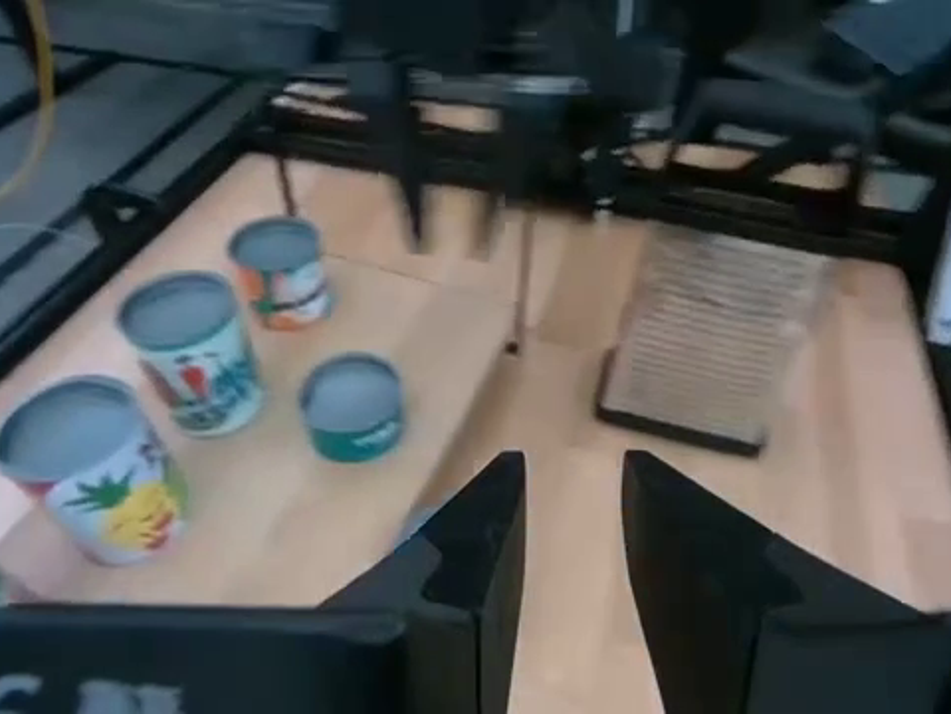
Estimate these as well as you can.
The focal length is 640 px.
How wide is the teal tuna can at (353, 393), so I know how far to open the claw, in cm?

~6.1 centimetres

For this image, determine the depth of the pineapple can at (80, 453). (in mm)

~303 millimetres

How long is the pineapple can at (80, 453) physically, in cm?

~10.0 centimetres

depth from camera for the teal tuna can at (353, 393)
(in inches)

~15.8 inches

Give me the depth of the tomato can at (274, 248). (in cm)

~44.4 centimetres

